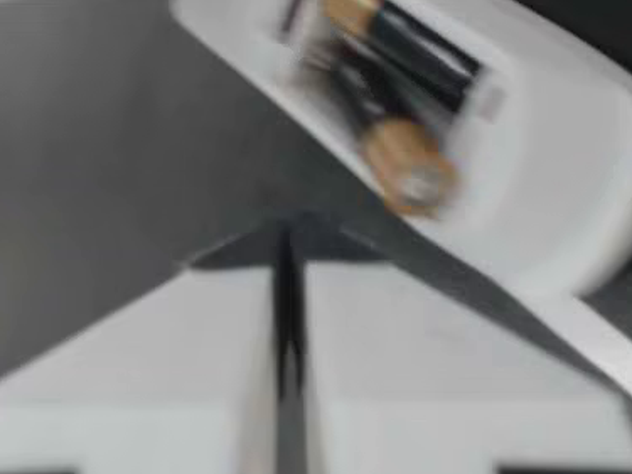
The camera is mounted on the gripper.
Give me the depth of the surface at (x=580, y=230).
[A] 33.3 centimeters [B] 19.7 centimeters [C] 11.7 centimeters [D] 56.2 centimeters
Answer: B
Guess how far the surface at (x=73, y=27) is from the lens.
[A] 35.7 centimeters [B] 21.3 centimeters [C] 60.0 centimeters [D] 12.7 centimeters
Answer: A
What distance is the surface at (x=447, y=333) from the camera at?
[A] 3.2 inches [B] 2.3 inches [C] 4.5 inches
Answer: A
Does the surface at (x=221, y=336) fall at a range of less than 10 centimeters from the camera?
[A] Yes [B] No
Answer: A
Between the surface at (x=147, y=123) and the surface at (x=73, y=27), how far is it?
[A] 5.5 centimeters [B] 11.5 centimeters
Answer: A
